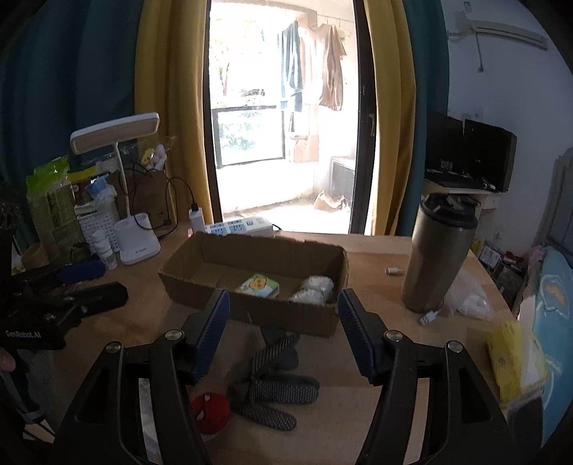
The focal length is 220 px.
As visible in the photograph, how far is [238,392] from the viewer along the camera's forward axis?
0.178m

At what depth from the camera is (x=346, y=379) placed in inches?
8.09

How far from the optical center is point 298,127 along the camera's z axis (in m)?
1.509

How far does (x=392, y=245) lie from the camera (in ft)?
1.446

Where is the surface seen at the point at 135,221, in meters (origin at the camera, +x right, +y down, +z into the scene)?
(-0.336, -0.028, 0.422)

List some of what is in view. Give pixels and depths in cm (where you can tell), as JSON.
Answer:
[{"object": "green tissue pack", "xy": [258, 285], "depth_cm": 31.3}, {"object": "cardboard box", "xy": [250, 315], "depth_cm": 26.8}, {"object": "yellow pack", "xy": [505, 361]}, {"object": "red plush ball", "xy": [209, 411], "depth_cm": 15.1}, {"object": "power strip", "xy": [240, 226], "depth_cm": 48.8}, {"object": "steel tumbler", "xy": [440, 253], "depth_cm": 21.8}]

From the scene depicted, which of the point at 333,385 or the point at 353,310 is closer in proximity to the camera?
the point at 353,310

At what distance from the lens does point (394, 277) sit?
352 mm

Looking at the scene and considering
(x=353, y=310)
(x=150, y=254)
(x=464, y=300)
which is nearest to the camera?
(x=353, y=310)

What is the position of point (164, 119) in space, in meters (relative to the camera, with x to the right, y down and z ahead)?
(-0.353, -0.341, 0.522)

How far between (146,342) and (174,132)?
0.548m

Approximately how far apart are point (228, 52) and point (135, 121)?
1412mm

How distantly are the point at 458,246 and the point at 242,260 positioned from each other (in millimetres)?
335

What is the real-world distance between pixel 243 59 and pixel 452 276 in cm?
166.2

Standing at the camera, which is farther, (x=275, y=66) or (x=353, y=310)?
(x=275, y=66)

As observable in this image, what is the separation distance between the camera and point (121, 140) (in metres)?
0.263

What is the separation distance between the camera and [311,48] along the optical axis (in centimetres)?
114.7

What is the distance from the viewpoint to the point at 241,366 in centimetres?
22.9
